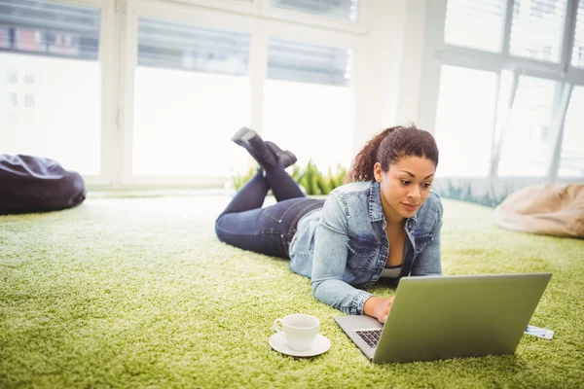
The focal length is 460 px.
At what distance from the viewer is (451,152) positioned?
409 centimetres

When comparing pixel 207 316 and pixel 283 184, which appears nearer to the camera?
pixel 207 316

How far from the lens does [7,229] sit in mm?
2188

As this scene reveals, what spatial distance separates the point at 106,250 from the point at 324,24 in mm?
3339

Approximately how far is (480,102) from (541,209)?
1.23 m

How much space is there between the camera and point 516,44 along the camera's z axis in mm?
3844

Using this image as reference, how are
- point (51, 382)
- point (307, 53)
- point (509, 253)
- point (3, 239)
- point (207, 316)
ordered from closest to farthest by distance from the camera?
point (51, 382)
point (207, 316)
point (3, 239)
point (509, 253)
point (307, 53)

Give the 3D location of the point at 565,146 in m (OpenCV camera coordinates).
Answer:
(2.20, -0.39, 3.70)

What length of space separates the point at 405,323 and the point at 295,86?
3.85 m

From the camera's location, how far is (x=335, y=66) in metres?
4.74

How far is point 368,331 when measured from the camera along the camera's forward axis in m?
1.20

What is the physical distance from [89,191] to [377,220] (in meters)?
2.97

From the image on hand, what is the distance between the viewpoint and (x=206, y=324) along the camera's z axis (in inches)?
49.3

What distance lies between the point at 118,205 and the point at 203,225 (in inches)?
31.7

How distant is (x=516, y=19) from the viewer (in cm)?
387

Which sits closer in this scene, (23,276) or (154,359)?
(154,359)

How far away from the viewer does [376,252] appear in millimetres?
1458

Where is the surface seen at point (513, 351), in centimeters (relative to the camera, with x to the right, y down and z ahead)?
(55, 39, 115)

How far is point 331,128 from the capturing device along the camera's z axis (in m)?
4.80

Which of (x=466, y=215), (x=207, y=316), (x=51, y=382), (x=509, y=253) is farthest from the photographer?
(x=466, y=215)

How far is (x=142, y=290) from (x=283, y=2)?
3.57m

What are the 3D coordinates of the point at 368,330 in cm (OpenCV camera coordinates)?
(20, 36, 121)

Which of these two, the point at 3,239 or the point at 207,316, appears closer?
the point at 207,316
